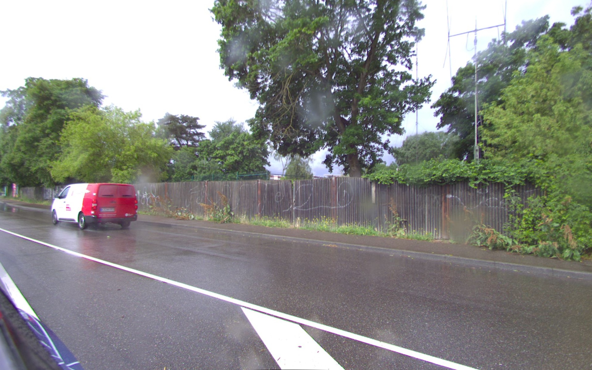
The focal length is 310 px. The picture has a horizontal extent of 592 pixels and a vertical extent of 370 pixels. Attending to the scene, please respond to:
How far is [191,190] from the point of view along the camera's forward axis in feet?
58.0

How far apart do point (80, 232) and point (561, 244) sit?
49.9ft

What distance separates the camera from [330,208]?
12194 millimetres

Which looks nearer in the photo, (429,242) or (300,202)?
(429,242)

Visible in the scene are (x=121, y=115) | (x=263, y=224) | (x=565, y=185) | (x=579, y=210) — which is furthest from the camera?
(x=121, y=115)

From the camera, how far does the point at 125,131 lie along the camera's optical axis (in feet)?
81.2

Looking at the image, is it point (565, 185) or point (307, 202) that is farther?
point (307, 202)

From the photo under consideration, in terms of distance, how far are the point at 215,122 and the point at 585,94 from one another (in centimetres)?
7425

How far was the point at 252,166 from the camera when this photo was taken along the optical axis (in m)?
71.0

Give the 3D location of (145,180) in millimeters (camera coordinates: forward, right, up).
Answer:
(26179, -12467, 311)

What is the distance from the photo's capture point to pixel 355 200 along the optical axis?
1158 cm

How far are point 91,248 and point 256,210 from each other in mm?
7360

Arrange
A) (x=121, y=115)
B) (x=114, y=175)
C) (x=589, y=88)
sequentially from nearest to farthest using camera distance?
(x=589, y=88) < (x=114, y=175) < (x=121, y=115)

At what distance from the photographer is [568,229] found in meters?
7.16

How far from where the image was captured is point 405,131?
2373cm

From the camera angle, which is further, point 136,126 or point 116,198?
point 136,126

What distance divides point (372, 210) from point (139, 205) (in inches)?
359

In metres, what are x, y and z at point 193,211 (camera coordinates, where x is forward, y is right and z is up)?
(17.41, -5.52, -1.49)

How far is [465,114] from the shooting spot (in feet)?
88.4

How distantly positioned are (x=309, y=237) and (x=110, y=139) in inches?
750

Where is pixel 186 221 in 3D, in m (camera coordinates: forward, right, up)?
(16.02, -5.45, -1.89)

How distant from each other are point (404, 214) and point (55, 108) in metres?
32.4

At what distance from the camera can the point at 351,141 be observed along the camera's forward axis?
1776cm
